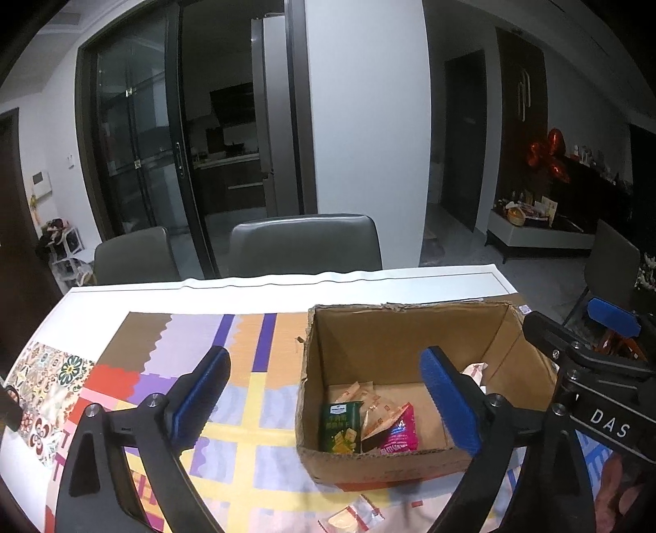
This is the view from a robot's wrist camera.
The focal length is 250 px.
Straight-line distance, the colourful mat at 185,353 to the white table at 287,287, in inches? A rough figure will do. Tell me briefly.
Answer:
~10 inches
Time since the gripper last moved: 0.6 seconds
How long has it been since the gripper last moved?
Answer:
It has been 0.6 seconds since the gripper last moved.
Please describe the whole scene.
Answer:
A table with a colourful patchwork cloth holds an open cardboard box with a few snack packets inside, and another packet lies in front of it. Black gripper arms with blue pads reach in from the bottom and right. Behind the table are grey chairs, a dark-framed glass sliding door and a living area with red balloons.
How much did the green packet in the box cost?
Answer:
I can't tell what the green packet cost from the photo.
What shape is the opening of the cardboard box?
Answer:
The opening of the cardboard box is roughly rectangular.
